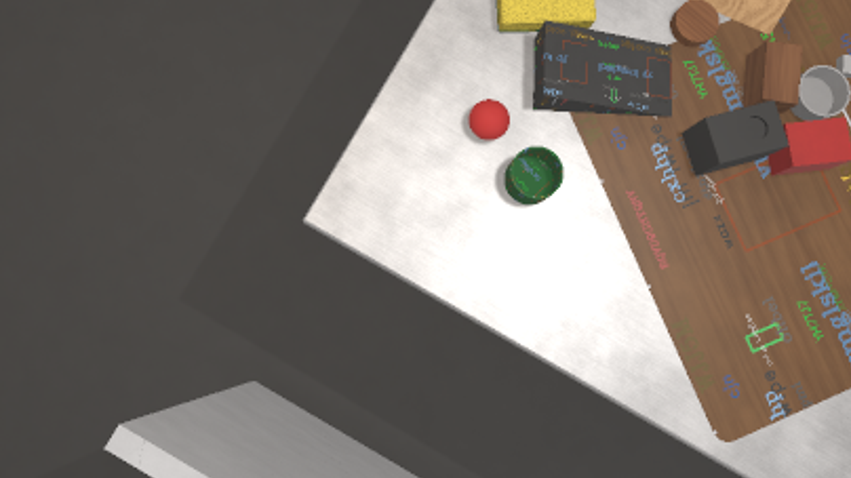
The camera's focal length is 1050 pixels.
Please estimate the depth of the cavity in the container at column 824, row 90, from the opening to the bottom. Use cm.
about 3.1 centimeters

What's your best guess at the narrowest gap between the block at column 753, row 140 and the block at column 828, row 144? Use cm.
about 0.8 centimeters

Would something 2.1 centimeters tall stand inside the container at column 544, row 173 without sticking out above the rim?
yep

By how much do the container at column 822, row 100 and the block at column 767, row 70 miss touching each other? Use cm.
about 0.8 centimeters

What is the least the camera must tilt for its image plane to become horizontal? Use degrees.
about 7°

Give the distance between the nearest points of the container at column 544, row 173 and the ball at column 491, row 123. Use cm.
about 2.6 centimeters

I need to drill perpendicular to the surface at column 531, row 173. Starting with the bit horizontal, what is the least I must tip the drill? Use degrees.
about 90°

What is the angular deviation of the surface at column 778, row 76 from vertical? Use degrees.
about 90°

